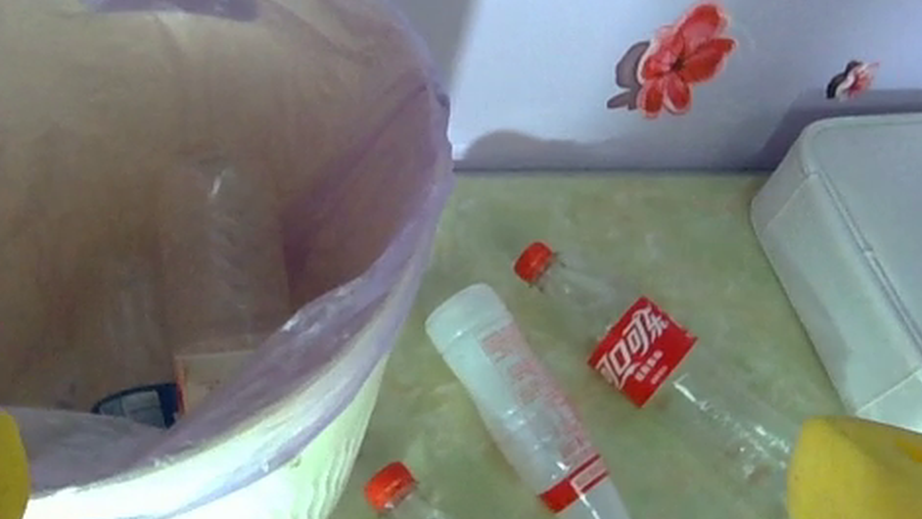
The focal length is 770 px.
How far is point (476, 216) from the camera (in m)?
0.63
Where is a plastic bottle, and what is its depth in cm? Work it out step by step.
Pixel: (527, 414)
Opposite edges: (513, 467), (579, 423)
Size in pixels = √((579 - 513)² + (467 - 423)²) = 79 px
Physical size ≈ 5.1 cm
Distance from the camera = focal length × physical size / size in pixels = 770 × 5.1 / 79 = 49.7 cm
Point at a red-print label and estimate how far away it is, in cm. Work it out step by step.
Pixel: (645, 345)
Opposite edges: (613, 383), (669, 317)
Size in pixels = √((669 - 613)² + (383 - 317)²) = 87 px
Physical size ≈ 5.7 cm
Distance from the camera = focal length × physical size / size in pixels = 770 × 5.7 / 87 = 50.4 cm
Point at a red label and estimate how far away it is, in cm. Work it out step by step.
Pixel: (594, 469)
Opposite edges: (546, 506), (603, 465)
Size in pixels = √((603 - 546)² + (506 - 465)²) = 70 px
Physical size ≈ 4.3 cm
Distance from the camera = focal length × physical size / size in pixels = 770 × 4.3 / 70 = 47.3 cm
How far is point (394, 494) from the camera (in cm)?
45.2
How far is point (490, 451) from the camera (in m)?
0.51
